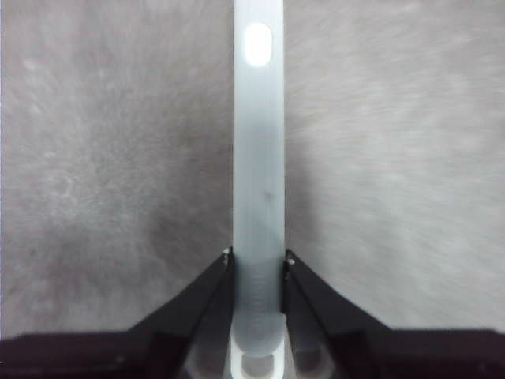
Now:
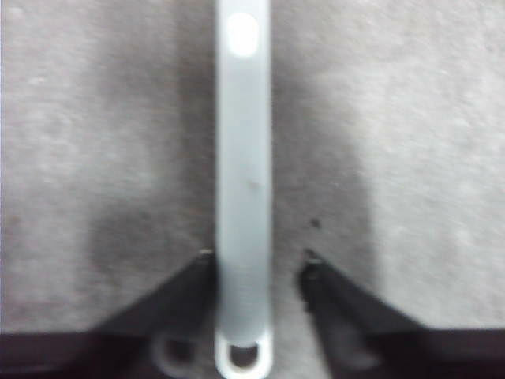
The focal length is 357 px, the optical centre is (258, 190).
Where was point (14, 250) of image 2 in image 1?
[31, 273]
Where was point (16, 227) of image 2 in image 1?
[33, 256]
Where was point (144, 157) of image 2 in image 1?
[125, 203]
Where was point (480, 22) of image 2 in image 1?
[370, 95]
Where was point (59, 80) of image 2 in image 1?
[65, 154]
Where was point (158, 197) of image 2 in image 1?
[134, 231]
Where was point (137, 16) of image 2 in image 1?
[121, 108]
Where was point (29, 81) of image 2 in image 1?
[44, 155]
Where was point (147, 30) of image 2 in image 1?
[128, 116]
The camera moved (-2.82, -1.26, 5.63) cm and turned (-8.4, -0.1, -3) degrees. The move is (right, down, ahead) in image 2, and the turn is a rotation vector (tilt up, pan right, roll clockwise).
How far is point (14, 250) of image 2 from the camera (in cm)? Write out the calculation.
Match in image 1: (31, 273)
Lens distortion: small
With the camera's turn undone = (31, 273) rotated by (8.4, 0.1, 3) degrees = (34, 208)
Parallax in y = 208 - 250 = -42 px
Pixels from centre = 208 - 190 = 18 px
Depth = (focal length * move down - pixels from centre * move ahead) / parallax = (357 * (-1.26) - 18 * 5.63) / (-42) = (-449.82 - 101.34) / (-42) = -551.16 / (-42) = 13.1 cm
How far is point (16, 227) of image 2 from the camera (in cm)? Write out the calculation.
Match in image 1: (33, 256)
Lens distortion: small
With the camera's turn undone = (33, 256) rotated by (8.4, 0.1, 3) degrees = (35, 191)
Parallax in y = 191 - 227 = -36 px
Pixels from centre = 191 - 190 = 1 px
Depth = (focal length * move down - pixels from centre * move ahead) / parallax = (357 * (-1.26) - 1 * 5.63) / (-36) = (-449.82 - 5.63) / (-36) = -455.45 / (-36) = 12.7 cm
